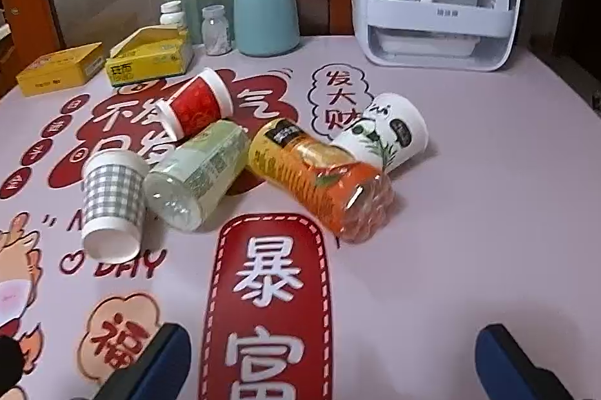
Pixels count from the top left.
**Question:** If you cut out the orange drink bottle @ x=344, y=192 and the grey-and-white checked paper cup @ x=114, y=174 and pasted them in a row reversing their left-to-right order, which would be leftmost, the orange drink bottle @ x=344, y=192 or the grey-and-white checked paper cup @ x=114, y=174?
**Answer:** the orange drink bottle

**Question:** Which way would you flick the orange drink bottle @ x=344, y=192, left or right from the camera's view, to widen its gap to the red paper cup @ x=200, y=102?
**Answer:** right

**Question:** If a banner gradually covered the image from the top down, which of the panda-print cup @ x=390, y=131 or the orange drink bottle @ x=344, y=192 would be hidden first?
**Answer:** the panda-print cup

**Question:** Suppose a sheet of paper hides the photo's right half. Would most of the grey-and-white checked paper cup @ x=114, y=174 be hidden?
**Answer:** no

